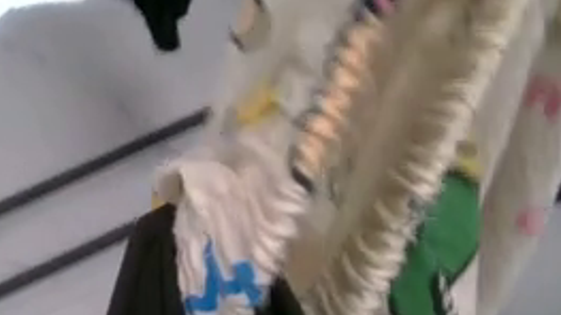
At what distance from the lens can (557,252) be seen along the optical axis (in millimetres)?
984

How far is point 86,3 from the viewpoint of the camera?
1.321m

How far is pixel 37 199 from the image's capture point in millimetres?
1013

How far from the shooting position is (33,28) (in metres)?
1.275

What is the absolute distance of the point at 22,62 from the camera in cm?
121.5
